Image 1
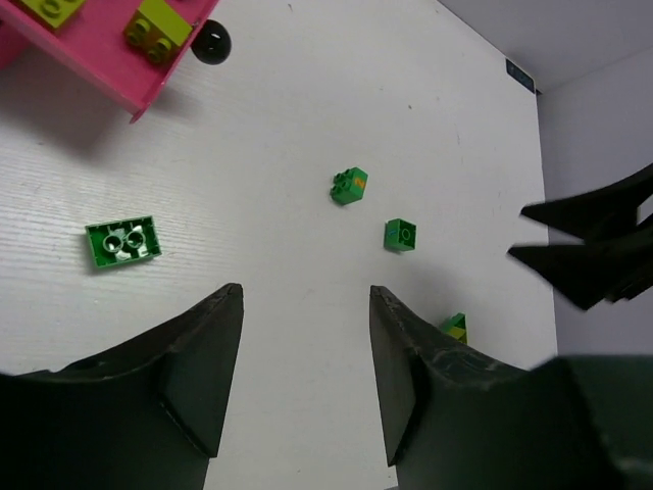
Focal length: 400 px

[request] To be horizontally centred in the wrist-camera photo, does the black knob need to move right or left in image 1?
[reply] right
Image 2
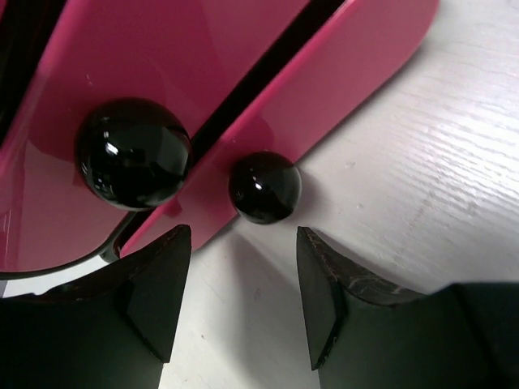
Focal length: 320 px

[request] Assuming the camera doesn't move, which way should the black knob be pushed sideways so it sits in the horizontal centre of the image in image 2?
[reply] right
